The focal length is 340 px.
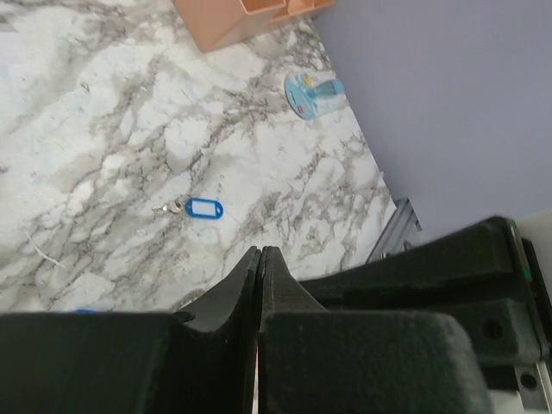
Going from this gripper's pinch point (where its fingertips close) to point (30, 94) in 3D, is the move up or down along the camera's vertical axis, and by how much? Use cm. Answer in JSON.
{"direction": "up", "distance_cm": 11.7}

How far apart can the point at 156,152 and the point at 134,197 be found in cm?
5.6

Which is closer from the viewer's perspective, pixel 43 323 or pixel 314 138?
pixel 43 323

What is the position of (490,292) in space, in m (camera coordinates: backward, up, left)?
(-0.140, -0.034, -0.088)

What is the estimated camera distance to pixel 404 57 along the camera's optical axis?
1.988ft

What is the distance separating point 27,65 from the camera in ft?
0.93

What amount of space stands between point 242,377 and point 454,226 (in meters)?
0.77

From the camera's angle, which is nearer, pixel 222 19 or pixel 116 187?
pixel 116 187

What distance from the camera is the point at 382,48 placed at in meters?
0.62

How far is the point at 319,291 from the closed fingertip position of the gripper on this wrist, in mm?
38

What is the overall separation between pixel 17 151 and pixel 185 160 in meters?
0.15

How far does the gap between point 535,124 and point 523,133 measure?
2.0cm

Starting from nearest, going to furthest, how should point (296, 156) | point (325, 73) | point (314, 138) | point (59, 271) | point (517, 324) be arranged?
point (517, 324) < point (59, 271) < point (296, 156) < point (314, 138) < point (325, 73)

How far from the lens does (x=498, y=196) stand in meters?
0.65

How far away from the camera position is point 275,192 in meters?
0.47

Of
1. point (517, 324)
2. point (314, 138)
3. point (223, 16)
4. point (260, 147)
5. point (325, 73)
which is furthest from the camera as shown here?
point (325, 73)

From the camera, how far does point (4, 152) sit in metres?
0.26

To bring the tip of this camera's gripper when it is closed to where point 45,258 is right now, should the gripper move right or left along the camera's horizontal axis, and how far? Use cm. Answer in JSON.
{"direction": "left", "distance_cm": 18.1}

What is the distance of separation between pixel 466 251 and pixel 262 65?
1.440 feet

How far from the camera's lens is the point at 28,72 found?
28.1 cm

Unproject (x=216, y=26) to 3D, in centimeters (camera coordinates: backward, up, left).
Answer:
(-38.6, 21.3, 7.2)

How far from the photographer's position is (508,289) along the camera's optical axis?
0.14 m

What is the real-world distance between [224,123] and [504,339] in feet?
1.23

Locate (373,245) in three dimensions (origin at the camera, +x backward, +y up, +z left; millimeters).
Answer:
(-639, -64, -179)

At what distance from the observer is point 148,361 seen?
1.21 inches

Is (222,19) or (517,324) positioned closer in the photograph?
(517,324)

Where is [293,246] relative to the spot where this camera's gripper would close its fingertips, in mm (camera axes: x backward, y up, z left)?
(-331, -31, -28)
